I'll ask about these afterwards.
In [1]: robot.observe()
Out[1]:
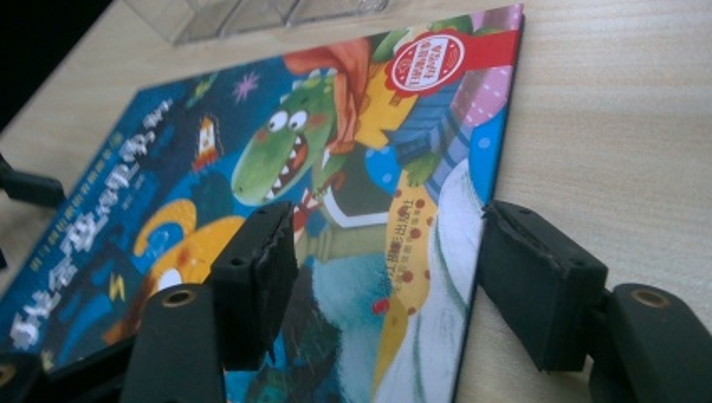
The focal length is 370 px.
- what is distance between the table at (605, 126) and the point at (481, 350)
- 0.083 meters
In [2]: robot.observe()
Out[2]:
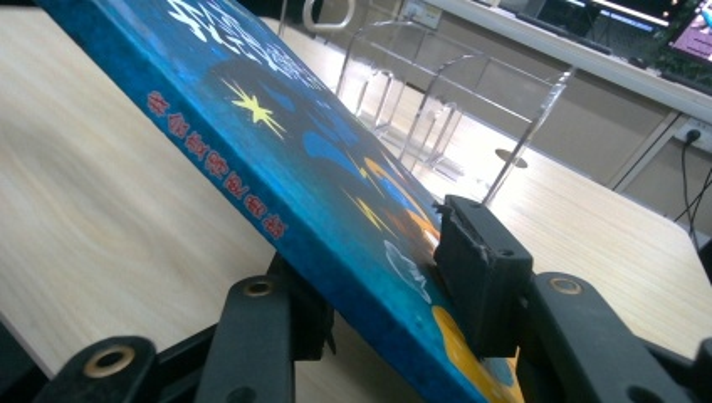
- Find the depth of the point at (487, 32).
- 1.500 meters
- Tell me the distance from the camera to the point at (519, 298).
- 0.074 meters
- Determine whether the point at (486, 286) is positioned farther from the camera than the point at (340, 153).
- No
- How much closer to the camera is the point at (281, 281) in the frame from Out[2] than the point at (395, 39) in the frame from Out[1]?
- 0.105 meters
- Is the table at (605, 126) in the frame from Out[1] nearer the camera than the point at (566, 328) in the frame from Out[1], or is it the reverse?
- The point at (566, 328) in the frame from Out[1]
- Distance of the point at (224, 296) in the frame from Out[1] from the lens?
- 0.070 meters
